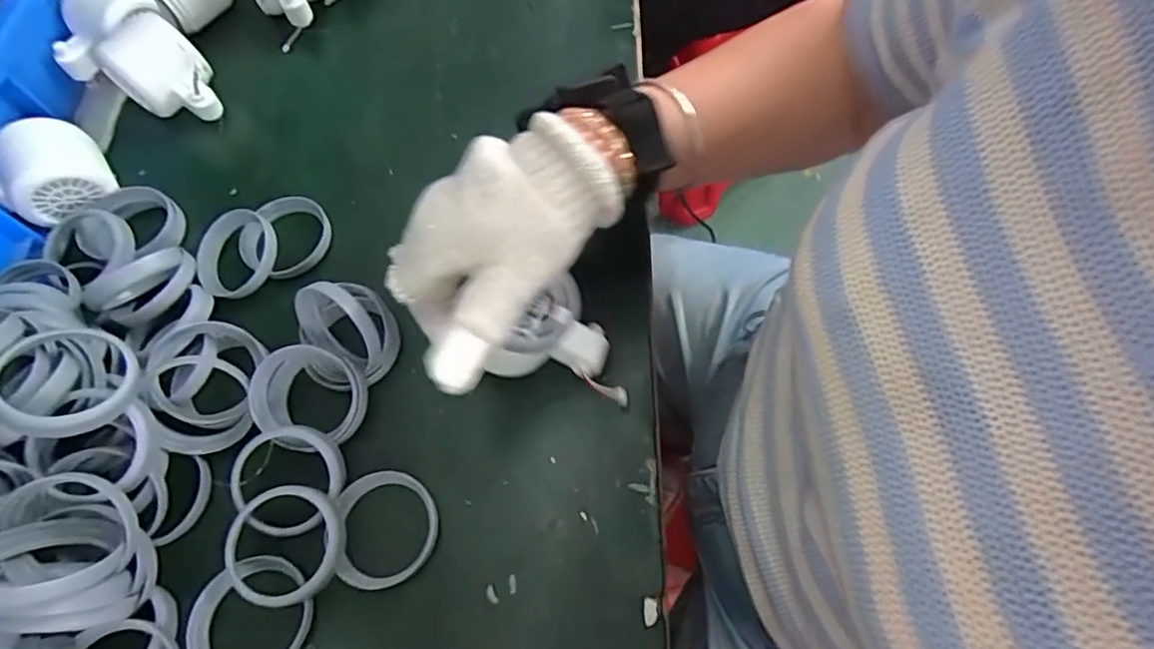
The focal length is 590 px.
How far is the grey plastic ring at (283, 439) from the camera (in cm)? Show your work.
Endpoints: (230, 480), (346, 480)
Real span ≈ 6.4 cm
Span in pixels = 346 - 230 = 116 px
Depth = focal length × real span / span in pixels = 590 × 6.4 / 116 = 32.6 cm
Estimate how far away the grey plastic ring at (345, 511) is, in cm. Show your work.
Endpoints: (386, 470), (386, 589)
Real span ≈ 6.4 cm
Span in pixels = 589 - 470 = 119 px
Depth = focal length × real span / span in pixels = 590 × 6.4 / 119 = 31.7 cm
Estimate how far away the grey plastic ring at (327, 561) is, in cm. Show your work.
Endpoints: (225, 546), (345, 546)
Real span ≈ 6.3 cm
Span in pixels = 345 - 225 = 120 px
Depth = focal length × real span / span in pixels = 590 × 6.3 / 120 = 31.0 cm
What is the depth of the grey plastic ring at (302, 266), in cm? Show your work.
Endpoints: (289, 196), (306, 272)
Real span ≈ 5.4 cm
Span in pixels = √((306 - 289)² + (272 - 196)²) = 78 px
Depth = focal length × real span / span in pixels = 590 × 5.4 / 78 = 40.8 cm
